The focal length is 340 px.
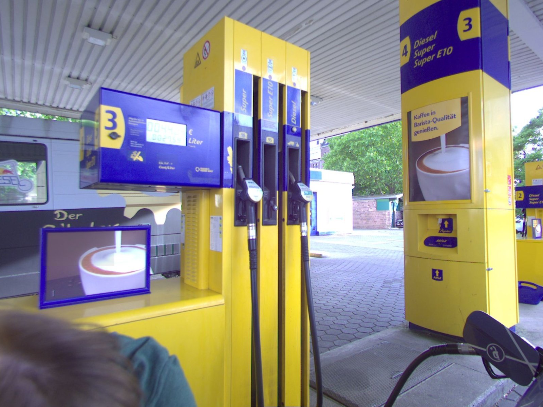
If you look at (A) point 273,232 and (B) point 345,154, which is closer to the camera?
(A) point 273,232

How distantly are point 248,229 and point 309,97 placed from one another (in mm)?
18789

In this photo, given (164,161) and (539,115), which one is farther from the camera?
(539,115)

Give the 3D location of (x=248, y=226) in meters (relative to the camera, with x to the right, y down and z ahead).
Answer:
(-1.36, 1.31, 20.34)

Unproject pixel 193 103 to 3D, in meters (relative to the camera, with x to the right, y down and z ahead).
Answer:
(-0.31, -0.39, 1.36)

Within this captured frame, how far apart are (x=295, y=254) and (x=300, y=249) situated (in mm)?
213

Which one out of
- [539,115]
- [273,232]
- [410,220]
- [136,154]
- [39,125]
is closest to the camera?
[136,154]

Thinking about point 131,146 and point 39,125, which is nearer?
point 131,146

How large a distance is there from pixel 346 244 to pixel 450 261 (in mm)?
6445

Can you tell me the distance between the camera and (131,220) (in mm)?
5068

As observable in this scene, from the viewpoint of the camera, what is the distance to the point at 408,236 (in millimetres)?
3726

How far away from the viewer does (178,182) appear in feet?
4.94

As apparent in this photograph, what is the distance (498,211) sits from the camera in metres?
3.31

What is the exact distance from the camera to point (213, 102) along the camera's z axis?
1454mm

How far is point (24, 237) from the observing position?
4.34m

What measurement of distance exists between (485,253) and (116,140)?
50.0 feet

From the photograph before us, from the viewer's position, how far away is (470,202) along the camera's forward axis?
3.20 meters

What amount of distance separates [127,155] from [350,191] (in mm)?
24927

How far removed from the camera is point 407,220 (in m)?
3.77

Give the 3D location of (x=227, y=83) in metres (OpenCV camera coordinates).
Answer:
(-0.21, -0.55, 1.62)

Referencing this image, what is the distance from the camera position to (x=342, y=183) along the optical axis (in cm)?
2490

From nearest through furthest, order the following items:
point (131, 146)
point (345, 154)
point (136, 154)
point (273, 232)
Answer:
point (136, 154)
point (131, 146)
point (273, 232)
point (345, 154)

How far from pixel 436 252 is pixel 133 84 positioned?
14.4 metres
